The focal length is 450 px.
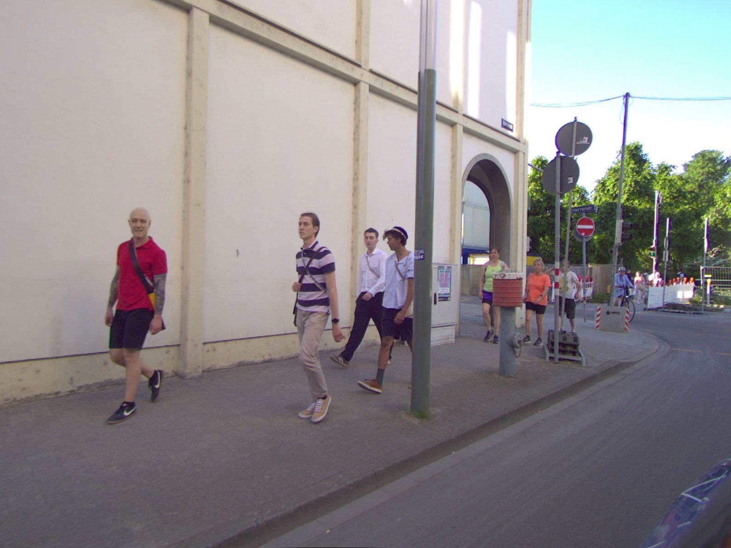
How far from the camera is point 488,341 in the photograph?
856 centimetres

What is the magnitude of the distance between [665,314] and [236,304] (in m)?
16.8

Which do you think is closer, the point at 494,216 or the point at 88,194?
the point at 88,194

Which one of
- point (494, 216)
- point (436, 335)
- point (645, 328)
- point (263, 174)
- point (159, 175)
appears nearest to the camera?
point (159, 175)

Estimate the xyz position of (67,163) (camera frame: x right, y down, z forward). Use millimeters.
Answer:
(-2891, -1034, 4192)

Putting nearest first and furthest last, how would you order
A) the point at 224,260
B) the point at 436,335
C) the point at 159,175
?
the point at 159,175 < the point at 224,260 < the point at 436,335

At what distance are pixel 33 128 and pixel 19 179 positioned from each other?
48 cm

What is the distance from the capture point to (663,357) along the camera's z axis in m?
8.59

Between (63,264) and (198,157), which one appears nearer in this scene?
(63,264)

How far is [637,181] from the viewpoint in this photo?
102 feet

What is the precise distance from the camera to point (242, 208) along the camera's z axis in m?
5.67

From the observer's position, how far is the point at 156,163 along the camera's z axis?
15.8 ft

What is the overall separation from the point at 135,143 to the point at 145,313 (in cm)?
192

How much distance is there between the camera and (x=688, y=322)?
14734mm

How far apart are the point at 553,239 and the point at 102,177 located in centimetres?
4334

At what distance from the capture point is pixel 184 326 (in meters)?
5.05

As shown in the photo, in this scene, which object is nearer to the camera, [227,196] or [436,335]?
[227,196]

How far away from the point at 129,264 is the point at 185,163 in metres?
1.62

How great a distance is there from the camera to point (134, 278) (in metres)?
3.89

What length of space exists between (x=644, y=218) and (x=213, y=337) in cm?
3365

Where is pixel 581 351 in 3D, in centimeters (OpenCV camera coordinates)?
(362, 125, 797)

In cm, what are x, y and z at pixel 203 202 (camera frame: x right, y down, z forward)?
(-189, -80, 514)

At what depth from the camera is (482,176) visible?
11.9 metres
